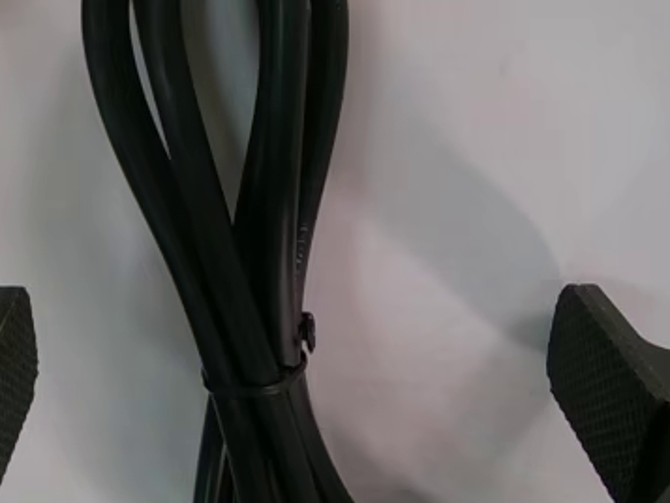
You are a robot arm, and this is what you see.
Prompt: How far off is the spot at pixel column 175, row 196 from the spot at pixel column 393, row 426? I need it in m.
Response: 0.069 metres

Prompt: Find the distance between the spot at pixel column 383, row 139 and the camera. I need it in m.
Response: 0.155 metres

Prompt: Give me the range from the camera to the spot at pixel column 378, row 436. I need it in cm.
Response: 17.4 centimetres

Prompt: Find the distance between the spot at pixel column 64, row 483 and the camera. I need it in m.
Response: 0.193 metres

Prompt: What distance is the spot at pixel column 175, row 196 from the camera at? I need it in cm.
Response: 14.1 centimetres

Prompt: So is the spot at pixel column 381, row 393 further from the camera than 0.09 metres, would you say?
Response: Yep

